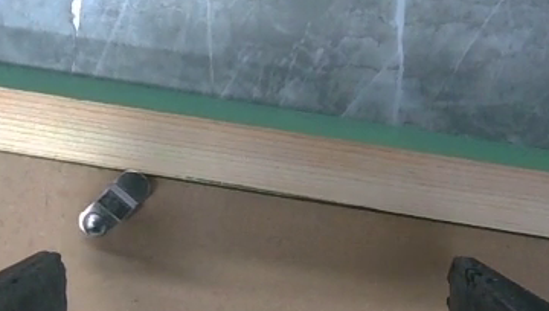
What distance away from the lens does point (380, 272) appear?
0.533 feet

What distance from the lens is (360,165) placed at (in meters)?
0.148

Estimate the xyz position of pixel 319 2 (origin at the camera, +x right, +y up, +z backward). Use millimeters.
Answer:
(11, 36, -156)

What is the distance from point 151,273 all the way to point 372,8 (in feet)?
0.280

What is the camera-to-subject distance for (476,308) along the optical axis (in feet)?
0.401

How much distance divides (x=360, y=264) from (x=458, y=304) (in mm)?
32

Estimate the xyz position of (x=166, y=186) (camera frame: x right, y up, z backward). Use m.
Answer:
(-0.026, -0.008, -0.158)

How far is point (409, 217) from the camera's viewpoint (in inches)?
6.08

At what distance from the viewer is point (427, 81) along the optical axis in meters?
0.160

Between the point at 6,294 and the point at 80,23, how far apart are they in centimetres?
7.3

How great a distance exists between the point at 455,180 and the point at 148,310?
85 mm

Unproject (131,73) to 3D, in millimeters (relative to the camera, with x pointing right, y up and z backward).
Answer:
(-35, 20, -165)

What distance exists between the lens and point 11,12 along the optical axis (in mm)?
163

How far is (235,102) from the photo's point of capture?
0.163 m

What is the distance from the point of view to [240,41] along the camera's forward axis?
0.161 metres

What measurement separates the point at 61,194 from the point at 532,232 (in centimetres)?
11.2

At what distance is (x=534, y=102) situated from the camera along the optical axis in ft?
0.523
